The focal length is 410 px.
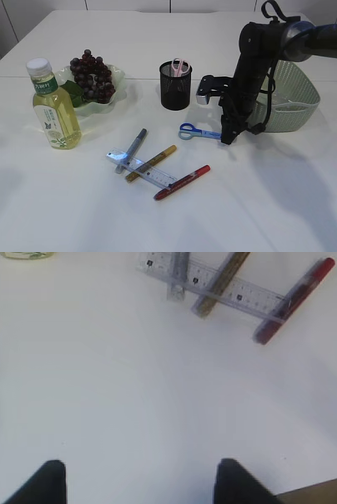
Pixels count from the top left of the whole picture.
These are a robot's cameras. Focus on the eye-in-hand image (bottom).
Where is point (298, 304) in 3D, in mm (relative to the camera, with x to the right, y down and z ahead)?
(138, -79, 454)

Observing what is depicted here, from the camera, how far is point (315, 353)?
1.529ft

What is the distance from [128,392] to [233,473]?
0.304 metres

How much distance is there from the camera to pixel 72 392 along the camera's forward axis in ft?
1.282

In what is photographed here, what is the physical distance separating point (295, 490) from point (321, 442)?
59mm

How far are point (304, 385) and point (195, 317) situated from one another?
0.141m

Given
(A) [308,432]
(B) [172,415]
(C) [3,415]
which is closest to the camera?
(C) [3,415]

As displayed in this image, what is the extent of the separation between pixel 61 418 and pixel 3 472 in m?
0.072

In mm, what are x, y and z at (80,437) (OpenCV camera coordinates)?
(-85, 57, 388)

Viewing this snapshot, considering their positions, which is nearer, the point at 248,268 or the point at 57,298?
the point at 57,298

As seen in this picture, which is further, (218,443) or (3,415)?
(218,443)

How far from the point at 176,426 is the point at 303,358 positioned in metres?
0.162

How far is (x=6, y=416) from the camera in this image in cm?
37.2

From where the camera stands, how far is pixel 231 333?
1.450ft

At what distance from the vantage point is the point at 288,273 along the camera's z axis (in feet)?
1.533

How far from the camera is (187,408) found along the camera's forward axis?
1.380ft

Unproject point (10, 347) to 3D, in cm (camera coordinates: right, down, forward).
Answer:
(-15.1, -2.9, 37.9)

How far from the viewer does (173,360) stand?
1.382 ft

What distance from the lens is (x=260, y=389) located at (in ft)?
1.458

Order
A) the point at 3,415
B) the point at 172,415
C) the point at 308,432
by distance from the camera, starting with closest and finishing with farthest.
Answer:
the point at 3,415
the point at 172,415
the point at 308,432

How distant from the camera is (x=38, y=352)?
15.19 inches

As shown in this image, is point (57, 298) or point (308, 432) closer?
point (57, 298)

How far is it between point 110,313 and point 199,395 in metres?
0.124
